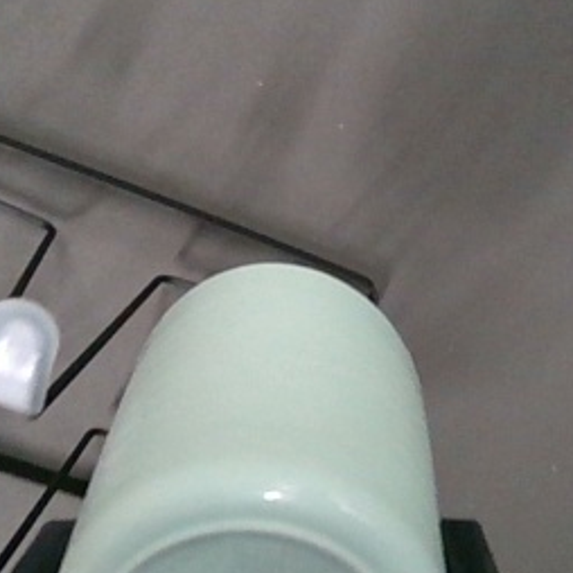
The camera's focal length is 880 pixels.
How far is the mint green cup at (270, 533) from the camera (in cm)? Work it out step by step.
Physical size ≈ 5.3 cm
Edges: (75, 533), (438, 533)
Size in pixels = 438 − 75 = 363 px
Distance = focal length × physical size ÷ size in pixels = 880 × 5.3 ÷ 363 = 12.8 cm
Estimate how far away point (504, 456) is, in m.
0.388
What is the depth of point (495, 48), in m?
0.339
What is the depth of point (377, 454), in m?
0.137
